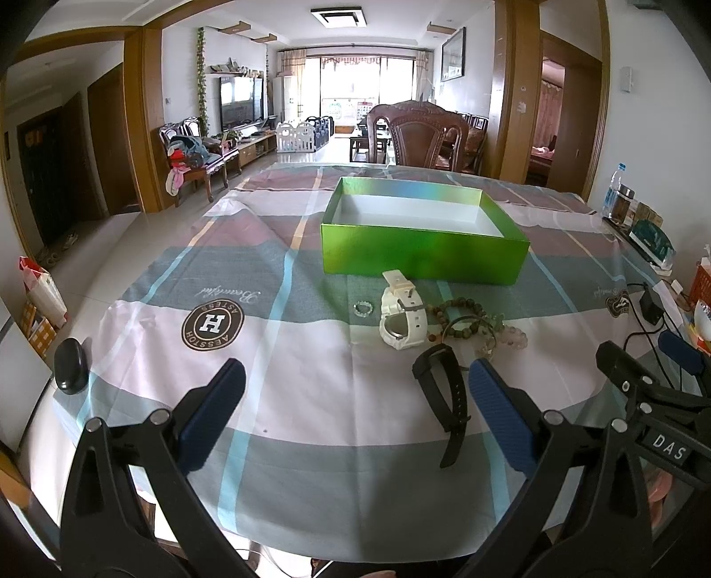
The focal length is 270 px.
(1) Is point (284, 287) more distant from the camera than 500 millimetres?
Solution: No.
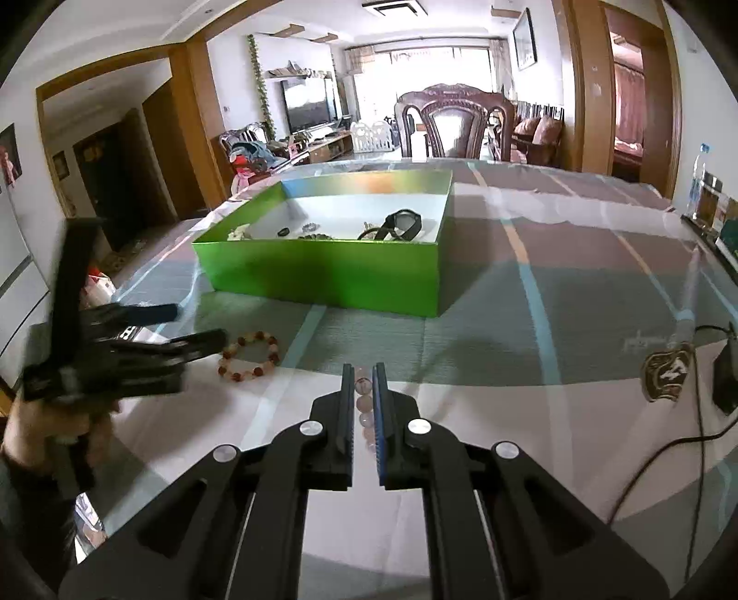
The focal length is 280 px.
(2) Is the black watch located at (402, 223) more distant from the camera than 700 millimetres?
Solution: No.
